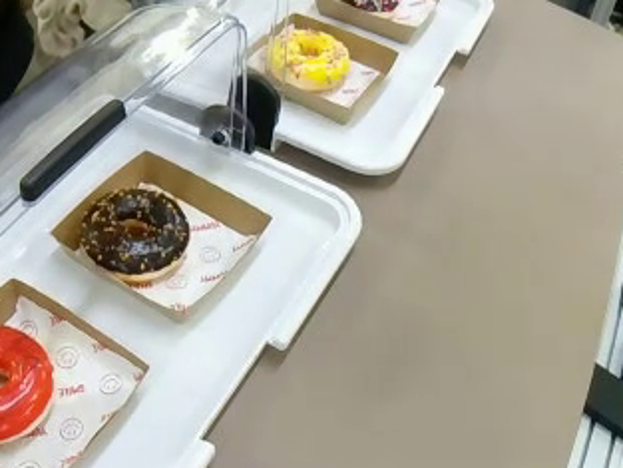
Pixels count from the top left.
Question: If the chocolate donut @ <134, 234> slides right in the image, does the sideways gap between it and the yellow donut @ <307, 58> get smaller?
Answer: yes

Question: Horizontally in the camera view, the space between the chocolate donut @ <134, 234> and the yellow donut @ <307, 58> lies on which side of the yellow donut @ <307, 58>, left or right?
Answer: left

